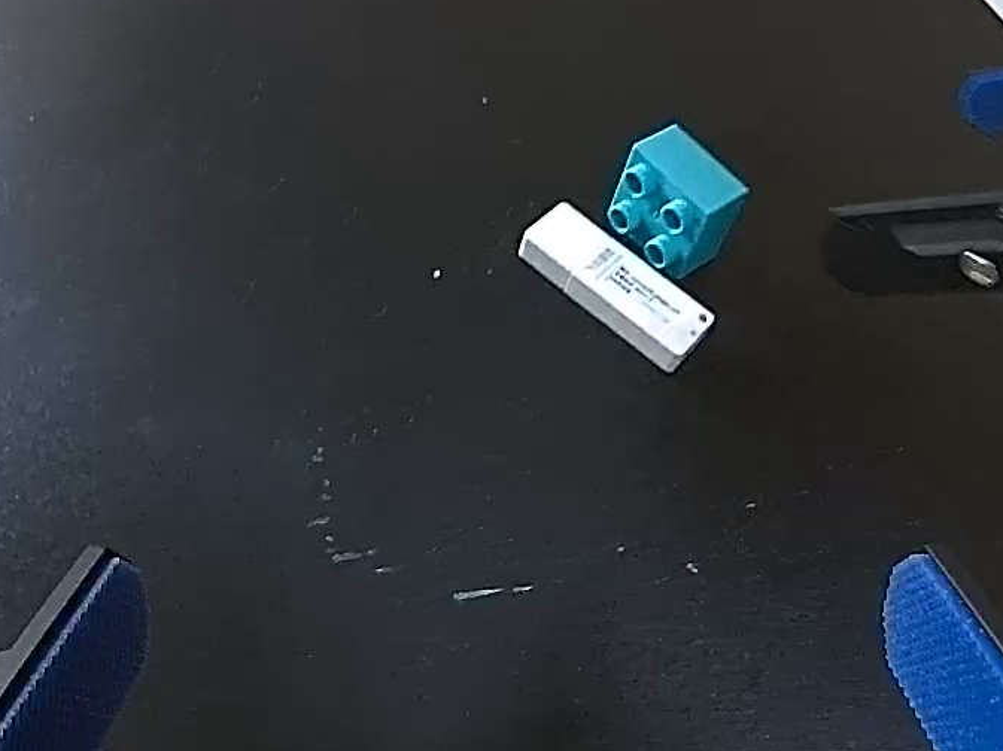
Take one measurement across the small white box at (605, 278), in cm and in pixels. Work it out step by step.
Actual span ≈ 5.7 cm
Edge pixels: (535, 224), (693, 346)
Span in pixels = sqrt((693 - 535)^2 + (346 - 224)^2) = 200 px
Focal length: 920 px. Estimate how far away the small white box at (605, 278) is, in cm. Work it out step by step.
Distance = focal length * actual span / span in pixels = 920 * 5.7 / 200 = 26.2 cm
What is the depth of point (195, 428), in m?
0.22
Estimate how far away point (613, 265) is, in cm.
26.0
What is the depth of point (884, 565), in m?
0.23
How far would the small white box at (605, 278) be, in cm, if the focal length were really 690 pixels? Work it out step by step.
Distance = focal length * actual span / span in pixels = 690 * 5.7 / 200 = 19.7 cm
